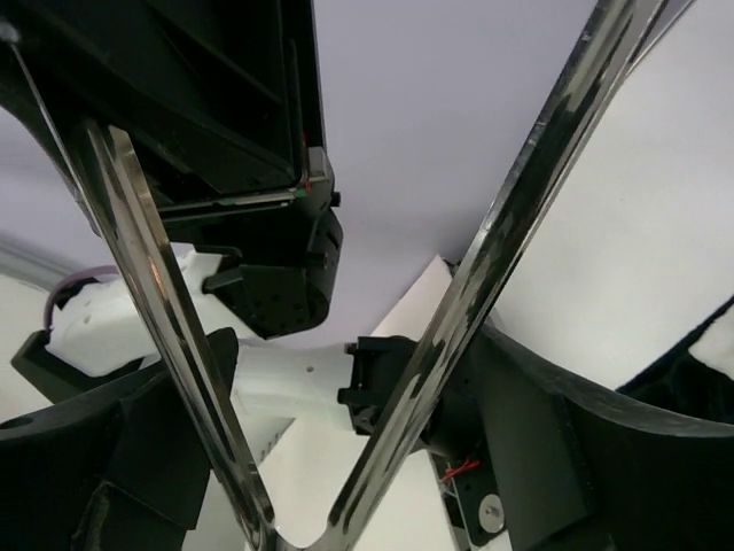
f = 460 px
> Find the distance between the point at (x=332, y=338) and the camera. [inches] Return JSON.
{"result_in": 29.0}
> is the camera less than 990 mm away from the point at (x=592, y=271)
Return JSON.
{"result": true}
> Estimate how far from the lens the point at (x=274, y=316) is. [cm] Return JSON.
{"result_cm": 27.5}
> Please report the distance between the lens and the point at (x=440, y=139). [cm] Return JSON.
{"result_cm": 57.1}
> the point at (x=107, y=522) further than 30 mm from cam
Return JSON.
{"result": true}
